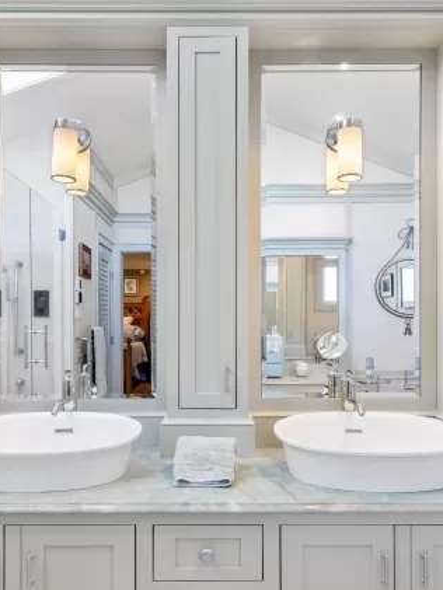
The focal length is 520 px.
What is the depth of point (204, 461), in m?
1.591
